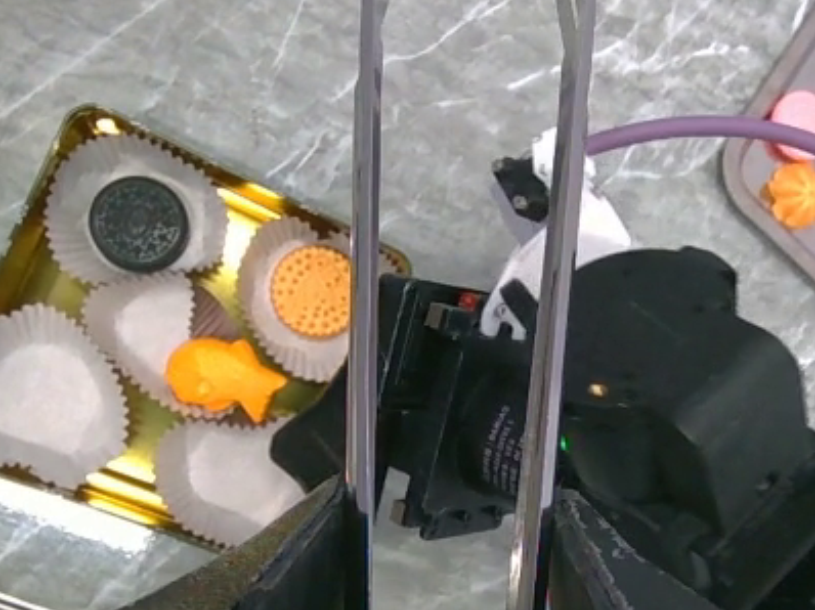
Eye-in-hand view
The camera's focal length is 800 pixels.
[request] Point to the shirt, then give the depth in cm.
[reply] Not found
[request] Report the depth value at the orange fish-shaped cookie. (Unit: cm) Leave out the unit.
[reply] 39.0
